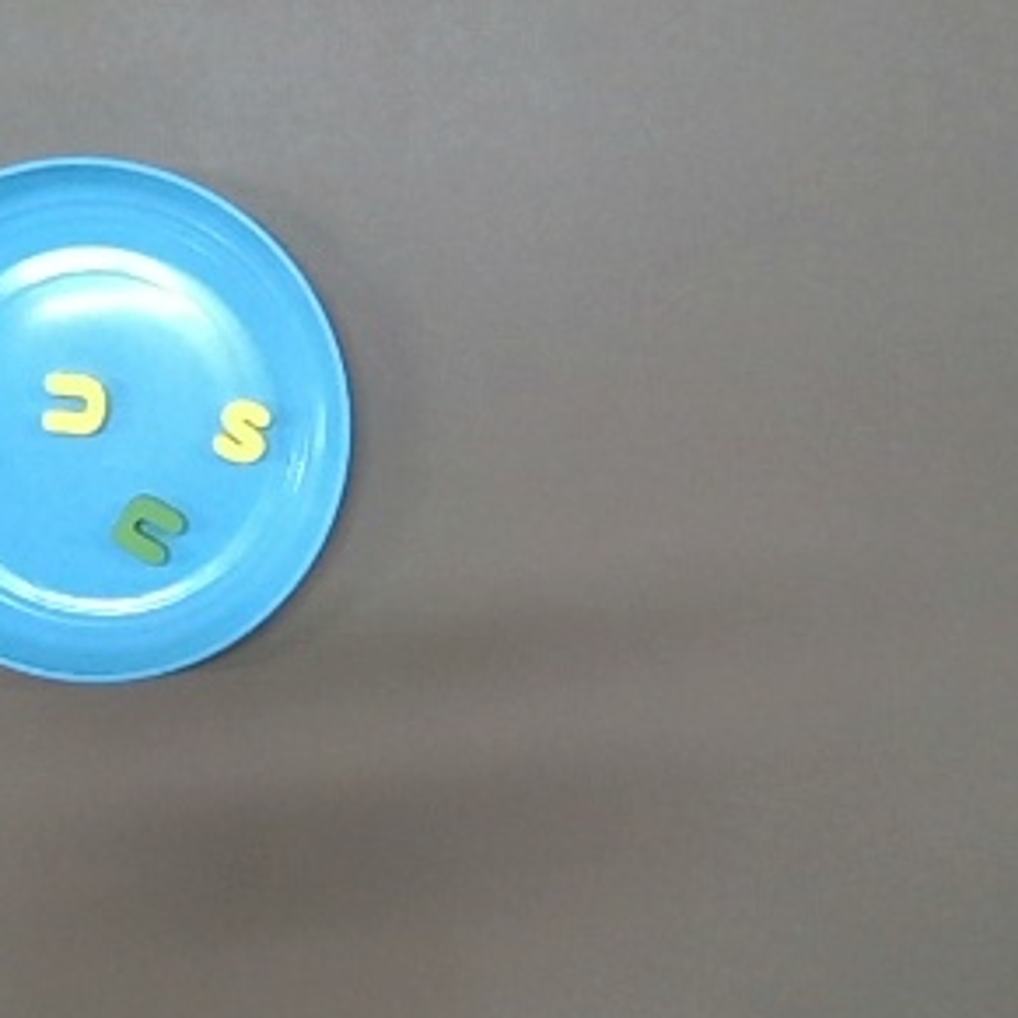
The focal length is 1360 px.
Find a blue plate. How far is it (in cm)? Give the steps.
Position in the image: (89, 379)
Edges: (87, 159), (87, 680)
Apparent size = 680 - 159 = 521 px
Physical size ≈ 19.7 cm
Depth = focal length · physical size / apparent size = 1360 · 19.7 / 521 = 51.4 cm
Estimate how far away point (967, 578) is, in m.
0.55
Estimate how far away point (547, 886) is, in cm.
56.7
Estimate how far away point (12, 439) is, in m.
0.53
